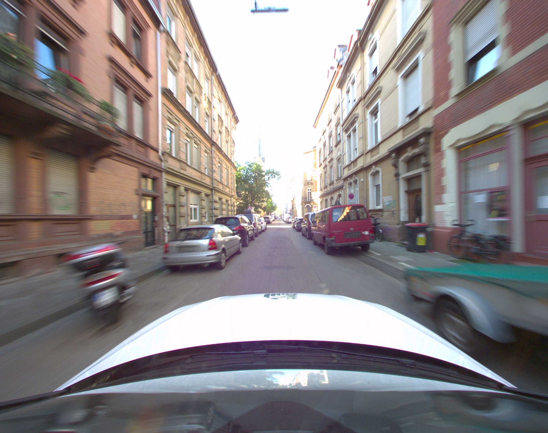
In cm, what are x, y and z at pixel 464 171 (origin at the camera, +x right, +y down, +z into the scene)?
(633, -148, 696)

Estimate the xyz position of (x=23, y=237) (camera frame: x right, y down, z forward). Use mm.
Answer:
(-6130, 535, 4936)

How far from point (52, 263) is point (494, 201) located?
481 inches

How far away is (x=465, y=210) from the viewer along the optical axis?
696cm

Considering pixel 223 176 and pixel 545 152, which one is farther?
pixel 223 176

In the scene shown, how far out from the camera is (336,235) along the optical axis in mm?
7838

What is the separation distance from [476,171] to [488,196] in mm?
1100

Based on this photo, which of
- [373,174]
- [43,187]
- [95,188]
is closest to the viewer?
[43,187]

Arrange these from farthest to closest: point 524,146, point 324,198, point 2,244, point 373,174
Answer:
point 324,198, point 373,174, point 524,146, point 2,244

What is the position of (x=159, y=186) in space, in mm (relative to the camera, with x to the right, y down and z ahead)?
(-6175, -1492, 10670)

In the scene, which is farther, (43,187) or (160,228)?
(160,228)

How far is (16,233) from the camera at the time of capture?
193 inches

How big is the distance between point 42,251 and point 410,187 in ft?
43.4

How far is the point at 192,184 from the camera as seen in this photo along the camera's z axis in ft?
49.1

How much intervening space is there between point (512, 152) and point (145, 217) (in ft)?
43.7

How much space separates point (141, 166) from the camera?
9.23m

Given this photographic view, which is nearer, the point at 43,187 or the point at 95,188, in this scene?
the point at 43,187

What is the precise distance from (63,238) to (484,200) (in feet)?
40.5

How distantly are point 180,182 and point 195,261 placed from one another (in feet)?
28.9

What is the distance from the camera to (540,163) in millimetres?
4783

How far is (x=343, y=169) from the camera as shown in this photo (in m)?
18.1

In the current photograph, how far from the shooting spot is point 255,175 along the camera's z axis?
131ft

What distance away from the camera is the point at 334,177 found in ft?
69.2
